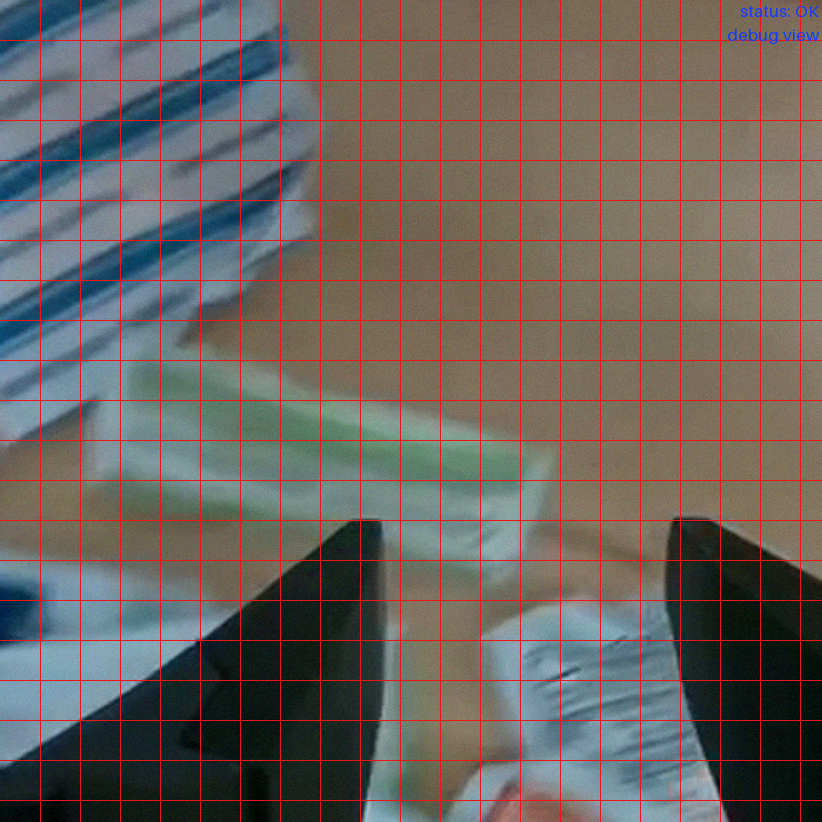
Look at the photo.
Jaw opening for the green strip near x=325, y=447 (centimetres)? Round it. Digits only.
2

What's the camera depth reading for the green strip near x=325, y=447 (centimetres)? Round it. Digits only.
13

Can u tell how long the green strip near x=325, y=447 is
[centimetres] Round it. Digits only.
6

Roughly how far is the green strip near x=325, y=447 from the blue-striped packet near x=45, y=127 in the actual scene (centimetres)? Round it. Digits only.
6

